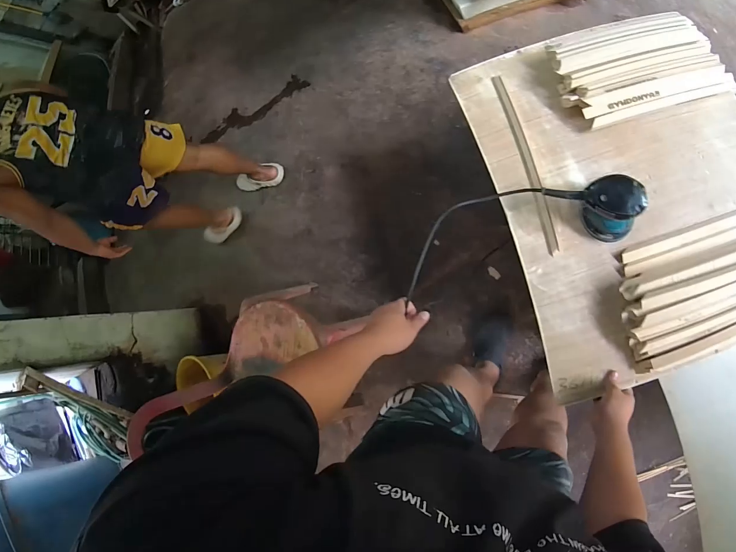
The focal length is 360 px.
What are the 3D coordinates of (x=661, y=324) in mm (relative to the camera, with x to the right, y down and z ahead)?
(519, 78, 476)

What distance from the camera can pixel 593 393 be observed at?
0.588 meters

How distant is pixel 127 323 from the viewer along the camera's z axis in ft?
4.674

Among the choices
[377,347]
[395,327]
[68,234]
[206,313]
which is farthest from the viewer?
[206,313]

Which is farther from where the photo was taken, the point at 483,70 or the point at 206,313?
the point at 206,313

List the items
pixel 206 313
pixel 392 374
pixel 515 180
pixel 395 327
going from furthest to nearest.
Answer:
pixel 206 313 → pixel 392 374 → pixel 515 180 → pixel 395 327

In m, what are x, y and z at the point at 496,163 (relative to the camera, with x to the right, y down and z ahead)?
(0.261, -0.230, 0.680)

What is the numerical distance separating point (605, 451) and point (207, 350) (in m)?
1.729

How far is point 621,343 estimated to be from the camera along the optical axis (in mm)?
548

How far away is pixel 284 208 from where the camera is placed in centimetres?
162.7

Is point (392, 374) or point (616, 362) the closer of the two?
point (616, 362)

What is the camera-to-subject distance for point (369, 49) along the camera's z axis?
1411mm

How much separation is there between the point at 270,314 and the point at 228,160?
26.86 inches

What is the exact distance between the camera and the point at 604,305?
0.571 meters

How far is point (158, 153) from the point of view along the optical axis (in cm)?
111.3

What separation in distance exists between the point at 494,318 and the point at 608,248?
658 millimetres

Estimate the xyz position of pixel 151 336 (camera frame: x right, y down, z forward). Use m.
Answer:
(-1.105, 0.302, 1.593)

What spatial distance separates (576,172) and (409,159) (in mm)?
838

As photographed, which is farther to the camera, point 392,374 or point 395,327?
point 392,374

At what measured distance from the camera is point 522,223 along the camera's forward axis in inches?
25.85

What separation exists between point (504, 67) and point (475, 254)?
696 mm

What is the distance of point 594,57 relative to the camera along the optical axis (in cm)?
50.5

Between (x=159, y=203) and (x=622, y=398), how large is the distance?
1.578m
